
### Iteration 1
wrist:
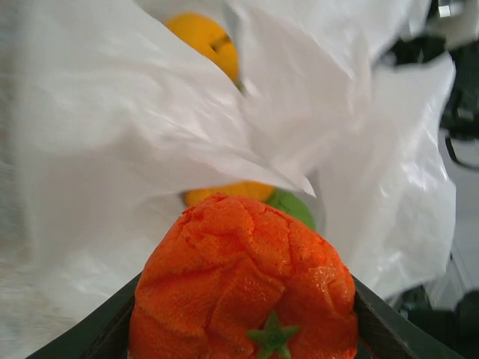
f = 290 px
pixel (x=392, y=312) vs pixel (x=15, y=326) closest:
pixel (x=392, y=312)
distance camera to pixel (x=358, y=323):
7 centimeters

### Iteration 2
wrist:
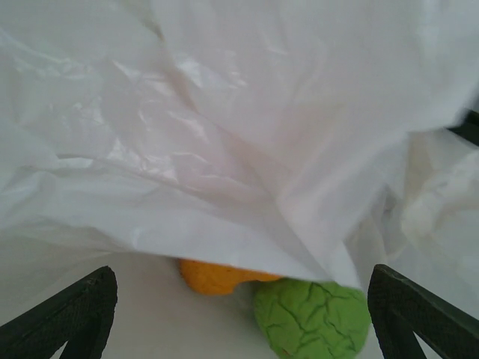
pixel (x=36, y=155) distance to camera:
17 centimeters
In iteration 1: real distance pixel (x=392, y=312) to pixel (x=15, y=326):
21 centimeters
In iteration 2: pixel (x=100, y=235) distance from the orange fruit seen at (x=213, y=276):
7 centimeters
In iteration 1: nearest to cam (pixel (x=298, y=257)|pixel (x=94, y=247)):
pixel (x=298, y=257)
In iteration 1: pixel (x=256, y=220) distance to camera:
8 centimeters
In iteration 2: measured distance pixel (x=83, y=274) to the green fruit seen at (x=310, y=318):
13 centimeters
